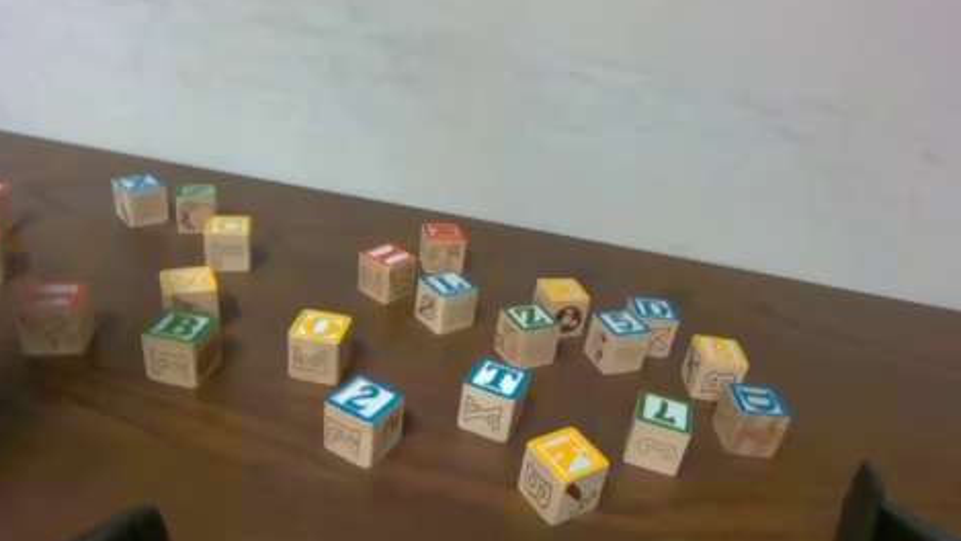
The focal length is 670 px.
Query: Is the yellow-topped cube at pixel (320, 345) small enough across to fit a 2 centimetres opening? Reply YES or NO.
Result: NO.
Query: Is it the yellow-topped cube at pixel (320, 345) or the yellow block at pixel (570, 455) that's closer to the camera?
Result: Going with the yellow block.
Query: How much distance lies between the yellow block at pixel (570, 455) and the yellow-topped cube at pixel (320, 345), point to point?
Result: ~15 centimetres
